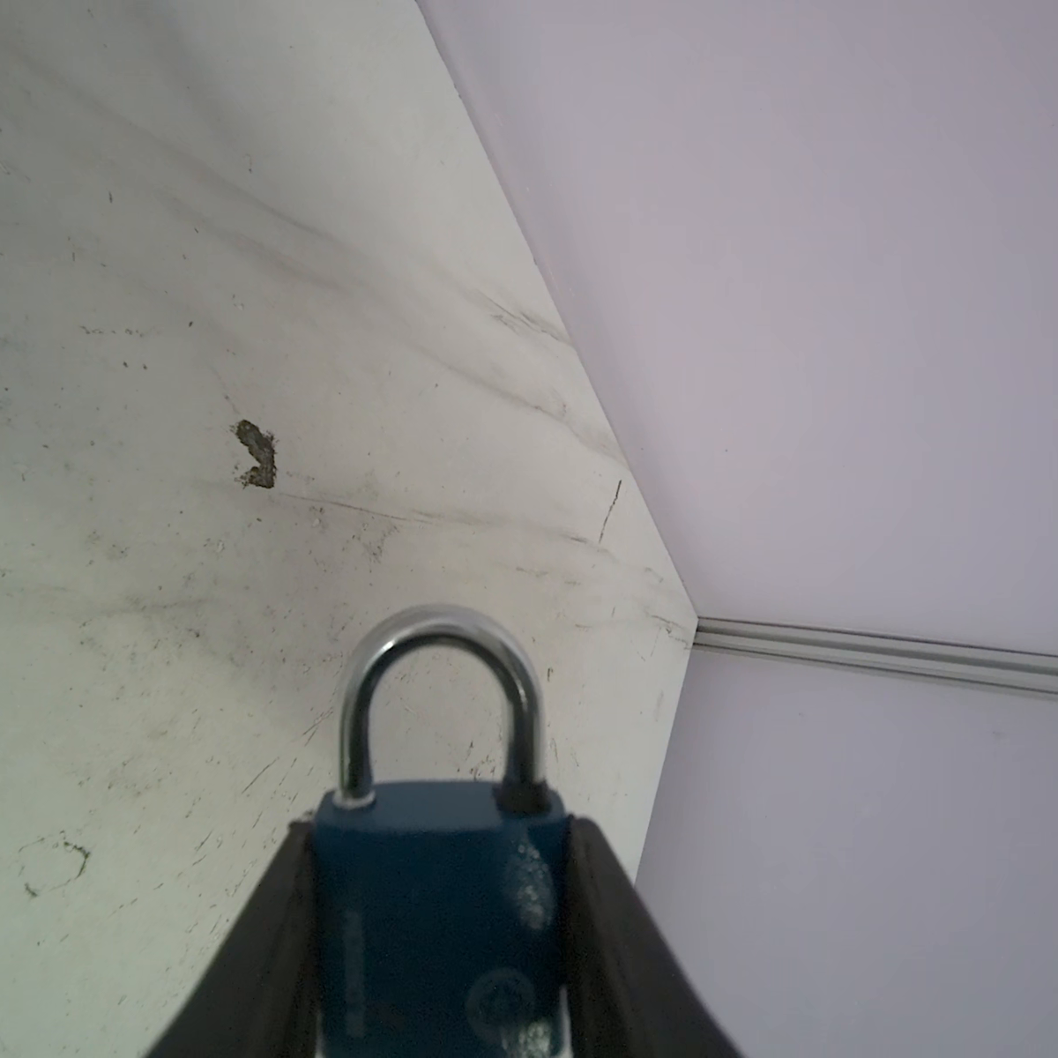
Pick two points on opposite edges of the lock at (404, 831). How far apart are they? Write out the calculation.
Real size ≈ 3.6 cm
Edge pixels: (312, 831), (566, 831)
Apparent size = 566 - 312 = 254 px
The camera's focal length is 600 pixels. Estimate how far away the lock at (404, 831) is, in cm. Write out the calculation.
Distance = focal length · real size / apparent size = 600 · 3.6 / 254 = 8.5 cm
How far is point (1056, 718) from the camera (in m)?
0.565
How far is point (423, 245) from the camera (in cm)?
36.7
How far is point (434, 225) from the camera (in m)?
0.374
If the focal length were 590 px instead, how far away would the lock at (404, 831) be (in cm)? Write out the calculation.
Distance = focal length · real size / apparent size = 590 · 3.6 / 254 = 8.4 cm
